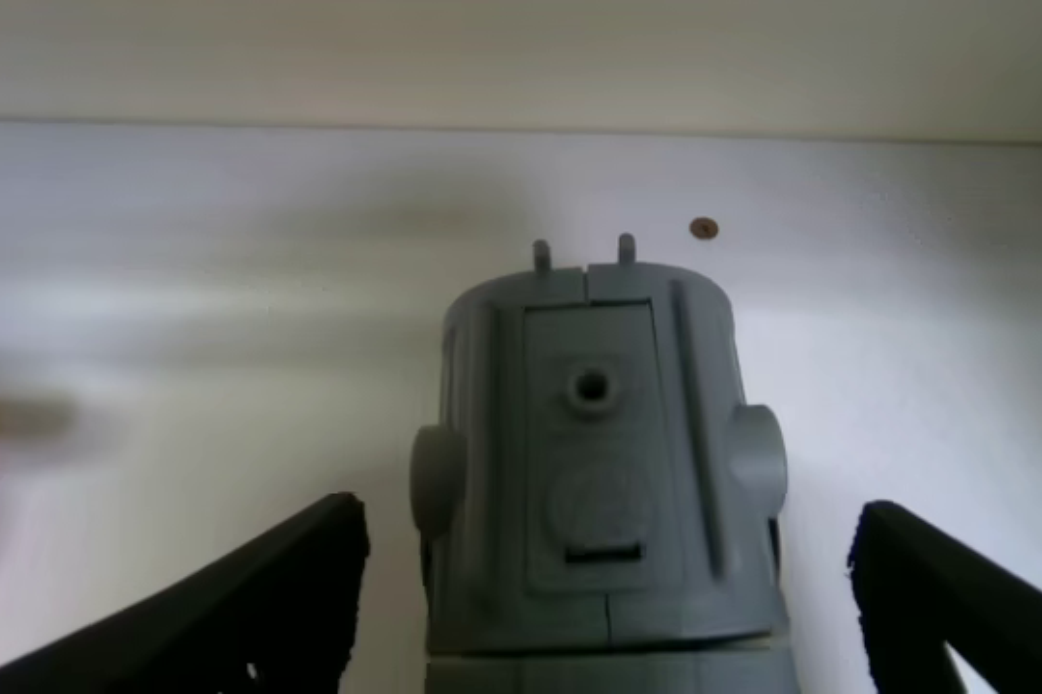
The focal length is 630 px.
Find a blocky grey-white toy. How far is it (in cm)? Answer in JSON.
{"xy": [599, 471], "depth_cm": 7.1}
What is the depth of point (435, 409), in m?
0.149
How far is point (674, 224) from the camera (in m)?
0.173
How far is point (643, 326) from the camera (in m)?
0.081
